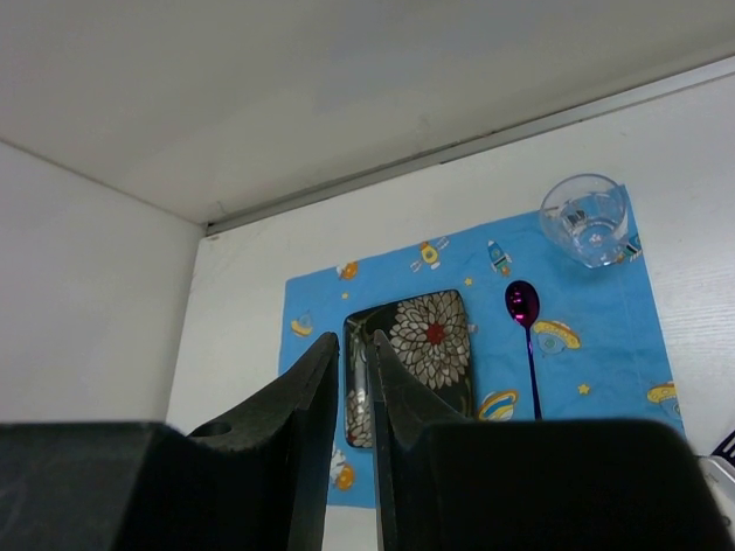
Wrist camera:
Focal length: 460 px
> How far does the camera sit from the spot at <631, 270> (cm)?
50.1 cm
> From where the camera stands, is the spot at <665, 360> or the spot at <97, 322> closer?
the spot at <665, 360>
> What's the distance between the spot at <665, 360> and the spot at <365, 440> (cm)?
36.3 cm
> What distance is the spot at <199, 213> from the camera at (cm)?
100.6 cm
> Work out how far the spot at <575, 320> is from the camera's viewpoint. Use cm.
51.8 cm
> From the camera, how far is the spot at <709, 305> (cm)?
45.0 cm
